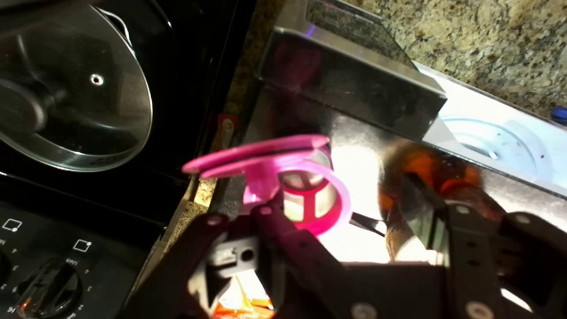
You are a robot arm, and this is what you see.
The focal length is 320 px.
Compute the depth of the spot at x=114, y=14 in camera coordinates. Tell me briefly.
Estimated at 289 millimeters.
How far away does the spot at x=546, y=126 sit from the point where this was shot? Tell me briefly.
The camera is 415 millimeters from the spot at x=546, y=126.
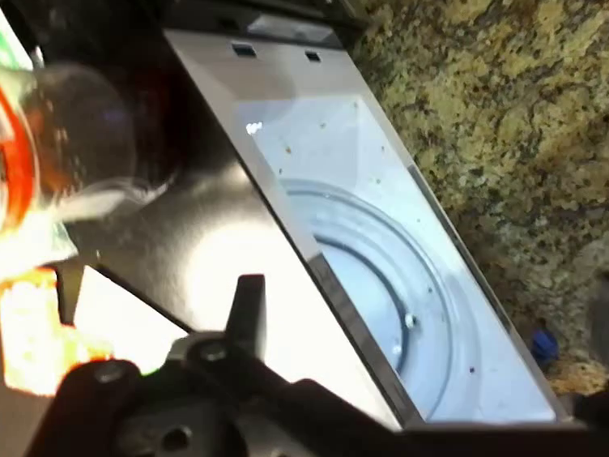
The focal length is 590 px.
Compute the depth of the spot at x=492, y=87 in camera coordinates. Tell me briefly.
Estimated at 490 millimeters.
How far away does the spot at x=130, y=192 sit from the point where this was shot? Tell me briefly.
The camera is 253 millimeters from the spot at x=130, y=192.
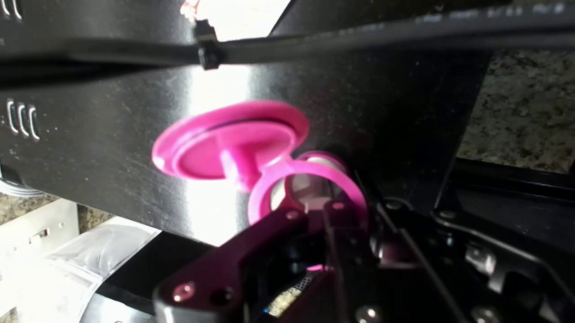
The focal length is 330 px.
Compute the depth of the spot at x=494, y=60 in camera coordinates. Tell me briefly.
Estimated at 392 millimeters.
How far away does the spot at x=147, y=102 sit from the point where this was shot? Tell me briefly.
The camera is 200 millimeters from the spot at x=147, y=102.
